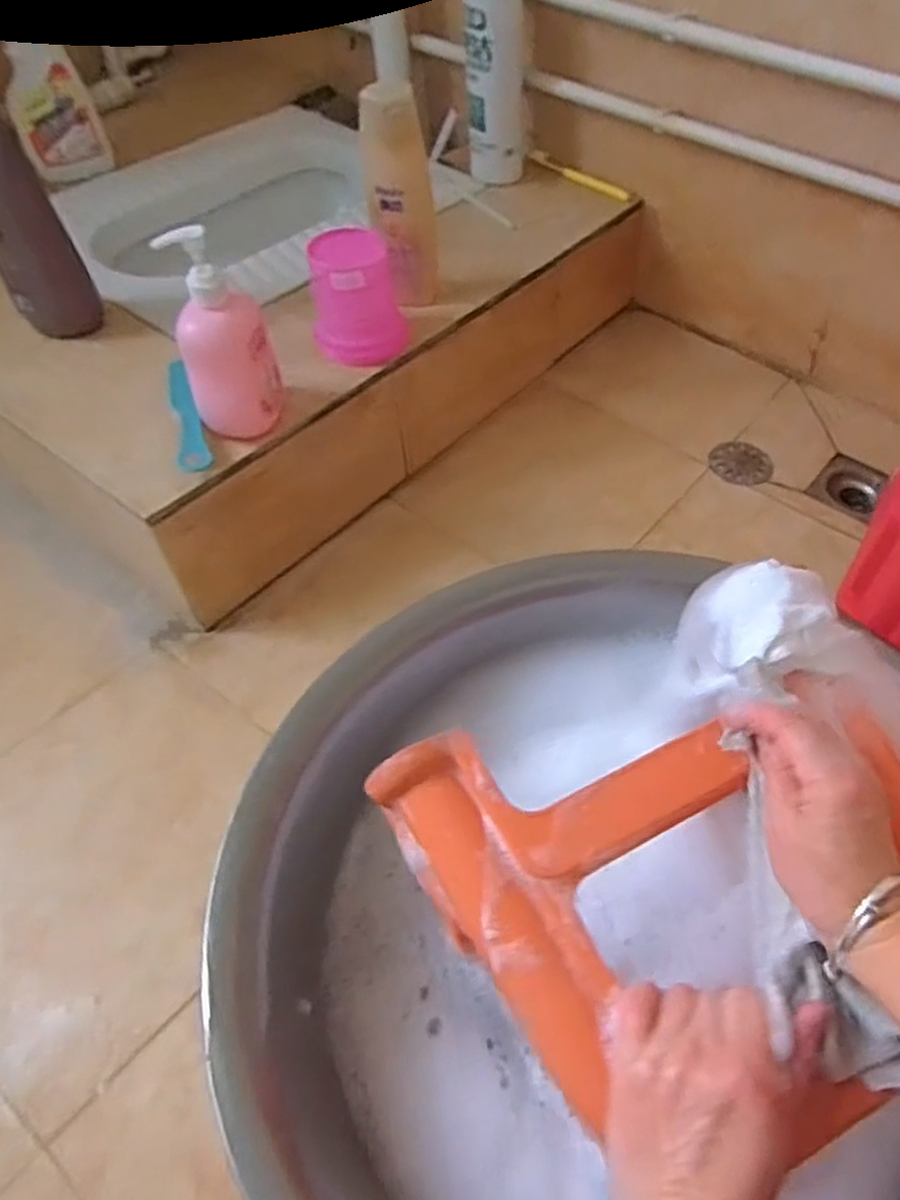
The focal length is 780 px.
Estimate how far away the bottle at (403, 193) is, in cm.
81.0
